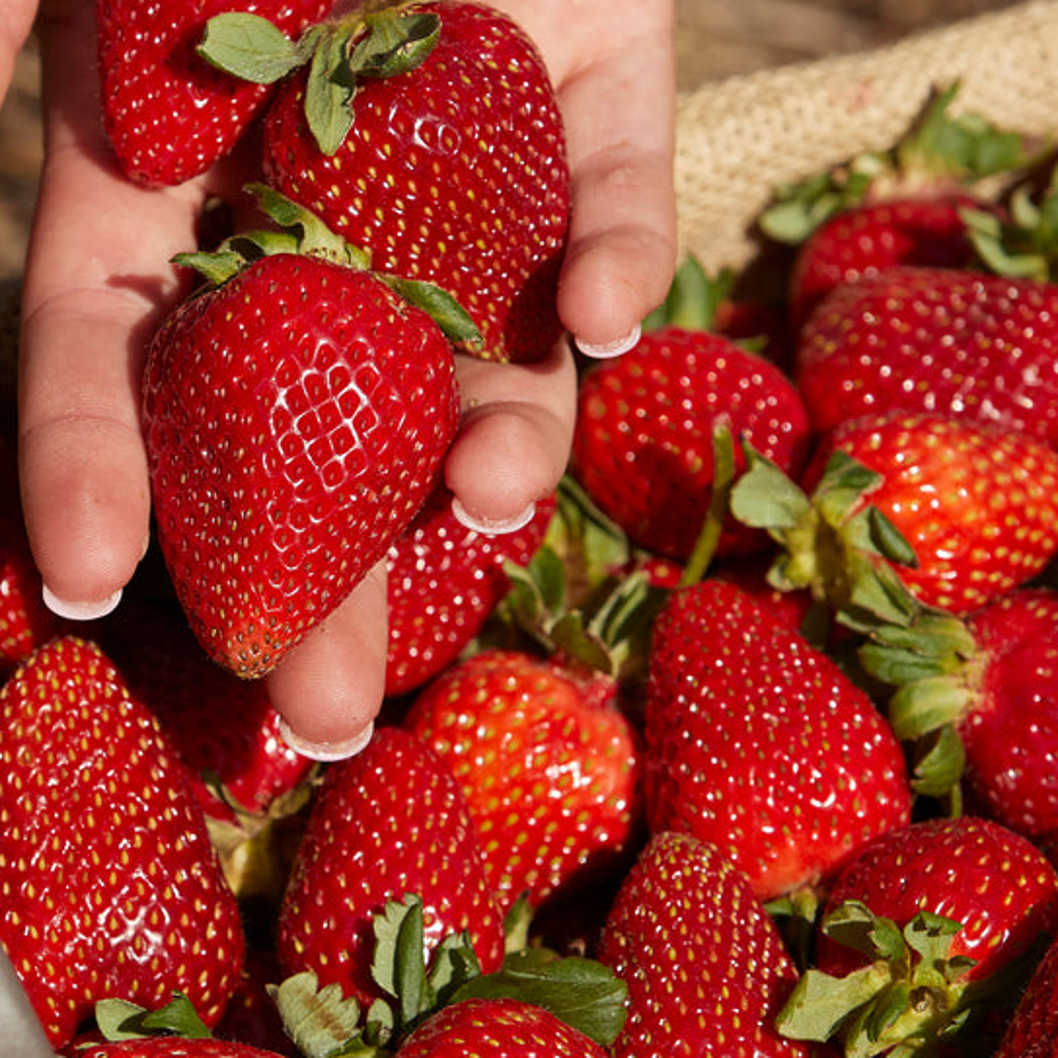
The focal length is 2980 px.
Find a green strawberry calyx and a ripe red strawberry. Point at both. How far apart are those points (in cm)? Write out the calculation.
Green strawberry calyx: at (326, 250), depth ≈ 38.5 cm
Ripe red strawberry: at (289, 435), depth ≈ 36.6 cm
Gap in the image plane ≈ 2.4 cm
Depth gap = 38.5 - 36.6 = 1.9 cm
Straight-line distance = √(gap in the image plane² + depth gap²) = √(2.4² + 1.9²) = 3.1 cm
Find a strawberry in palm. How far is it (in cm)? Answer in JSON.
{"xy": [427, 133], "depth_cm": 38.9}
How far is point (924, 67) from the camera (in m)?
0.501
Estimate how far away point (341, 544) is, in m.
0.376
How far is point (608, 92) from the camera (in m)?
0.445
